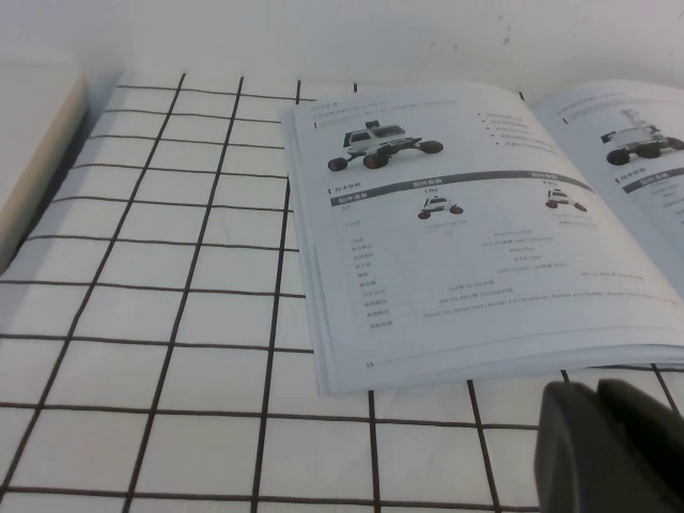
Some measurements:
> The spot at pixel x=342, y=439: less than 53cm from camera? (Y/N)
Y
> Between the beige slab at x=32, y=160 and the spot at pixel x=149, y=297, which is at greater depth?
The beige slab at x=32, y=160
> Need depth of the spot at pixel x=379, y=88 from the camera. [cm]
55.9cm
> Find the depth of the spot at pixel x=99, y=173. [cm]
41.9cm
> What is the distance between the camera and the spot at pixel x=330, y=331? [cm]
32.2cm
> Estimate, in the real 3D scene, the distance from the spot at pixel x=495, y=464 to the beige slab at x=32, y=160. [cm]
33.8cm
> How long would a straight line from the spot at pixel x=149, y=297 to the spot at pixel x=99, y=173 be? [cm]
12.8cm
